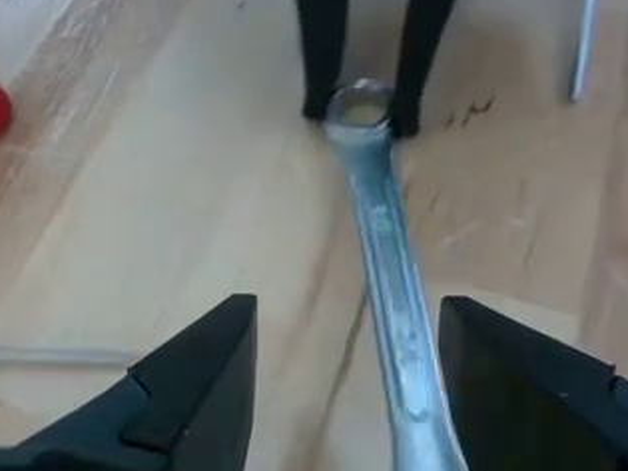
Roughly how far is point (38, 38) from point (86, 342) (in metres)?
0.117

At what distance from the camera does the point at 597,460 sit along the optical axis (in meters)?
0.062

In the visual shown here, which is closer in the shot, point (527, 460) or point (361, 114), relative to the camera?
point (527, 460)

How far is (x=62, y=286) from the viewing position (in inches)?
6.45

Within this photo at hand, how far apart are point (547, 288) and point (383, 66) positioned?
0.080 meters

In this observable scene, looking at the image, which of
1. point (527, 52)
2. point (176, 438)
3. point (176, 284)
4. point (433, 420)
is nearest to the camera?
point (176, 438)

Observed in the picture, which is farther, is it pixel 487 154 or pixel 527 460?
pixel 487 154

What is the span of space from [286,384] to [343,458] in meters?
0.020

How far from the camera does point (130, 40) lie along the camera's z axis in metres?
0.207

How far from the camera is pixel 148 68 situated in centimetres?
20.0

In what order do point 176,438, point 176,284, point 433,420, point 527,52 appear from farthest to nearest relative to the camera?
point 527,52 → point 176,284 → point 433,420 → point 176,438

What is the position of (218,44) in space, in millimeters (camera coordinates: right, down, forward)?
(-30, -60, 201)

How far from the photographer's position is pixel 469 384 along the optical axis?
0.302ft

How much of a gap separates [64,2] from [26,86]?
0.130 feet

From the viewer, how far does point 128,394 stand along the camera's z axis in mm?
70

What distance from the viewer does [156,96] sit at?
0.193 meters

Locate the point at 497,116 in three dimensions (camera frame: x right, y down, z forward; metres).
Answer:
(0.049, -0.032, 0.173)

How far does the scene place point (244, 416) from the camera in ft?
0.308

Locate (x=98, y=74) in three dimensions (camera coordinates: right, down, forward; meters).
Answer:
(-0.069, -0.051, 0.202)

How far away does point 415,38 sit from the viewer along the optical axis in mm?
167

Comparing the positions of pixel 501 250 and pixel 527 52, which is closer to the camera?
pixel 501 250

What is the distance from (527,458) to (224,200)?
0.367 ft

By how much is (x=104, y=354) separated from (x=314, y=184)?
0.067 metres
